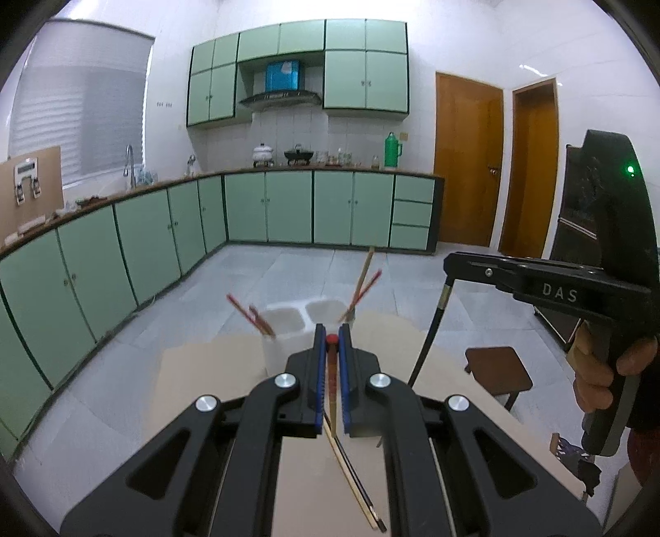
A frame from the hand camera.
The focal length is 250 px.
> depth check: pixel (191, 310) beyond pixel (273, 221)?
No
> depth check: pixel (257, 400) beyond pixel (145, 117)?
No
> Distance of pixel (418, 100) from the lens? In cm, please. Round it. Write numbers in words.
Two hundred twelve centimetres
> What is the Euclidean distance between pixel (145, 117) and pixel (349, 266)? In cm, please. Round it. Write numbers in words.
Two hundred thirty-two centimetres
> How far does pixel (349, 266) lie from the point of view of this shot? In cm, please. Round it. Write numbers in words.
Two hundred six centimetres
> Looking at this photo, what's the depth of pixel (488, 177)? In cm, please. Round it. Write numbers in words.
Two hundred thirty-six centimetres
